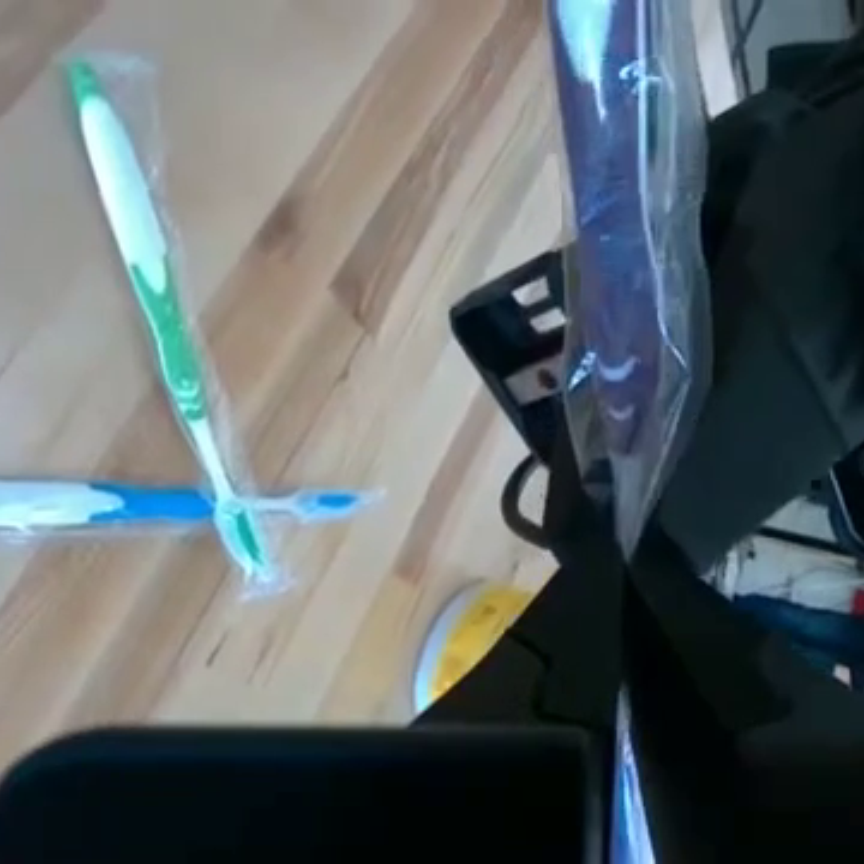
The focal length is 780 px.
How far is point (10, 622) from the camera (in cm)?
25.2
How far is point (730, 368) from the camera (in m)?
0.107
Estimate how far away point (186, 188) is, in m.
0.276
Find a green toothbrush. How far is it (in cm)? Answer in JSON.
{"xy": [106, 142], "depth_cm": 24.4}
